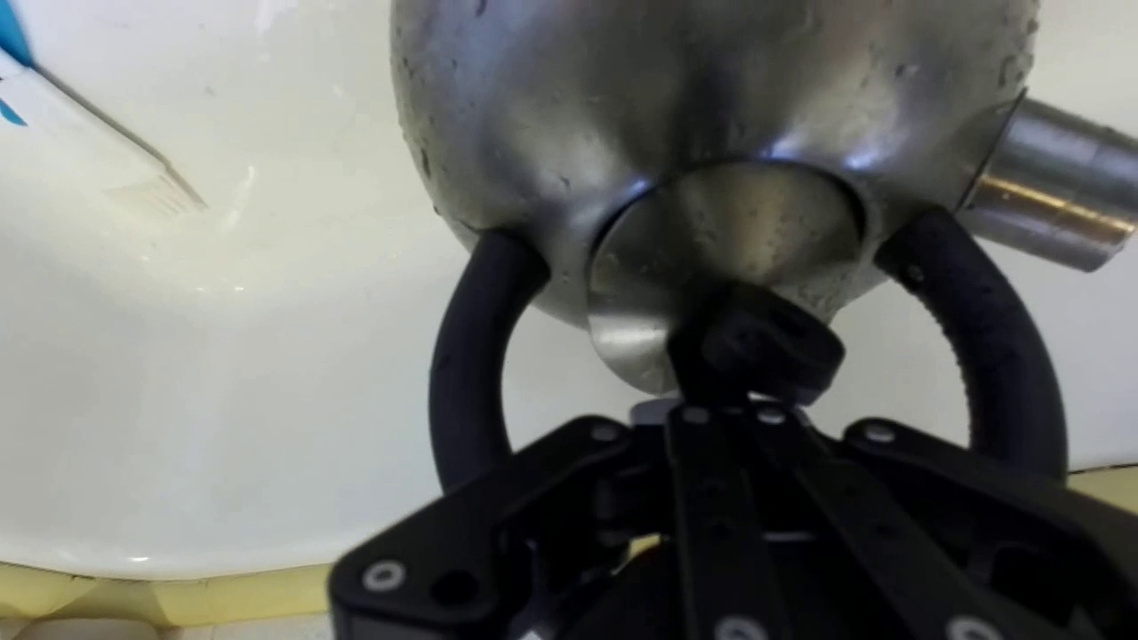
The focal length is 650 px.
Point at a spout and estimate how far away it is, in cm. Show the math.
Pixel: (1059, 186)
Endpoints: (1033, 254), (1083, 118)
Size in the image = √((1083 - 1033)² + (254 - 118)²) = 145 px
Physical size ≈ 3.1 cm
Depth = focal length · physical size / size in the image = 650 · 3.1 / 145 = 13.9 cm
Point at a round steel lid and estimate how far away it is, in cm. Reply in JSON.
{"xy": [738, 222], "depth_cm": 13.2}
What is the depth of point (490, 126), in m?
0.13
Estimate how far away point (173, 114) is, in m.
0.28
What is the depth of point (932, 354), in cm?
29.8
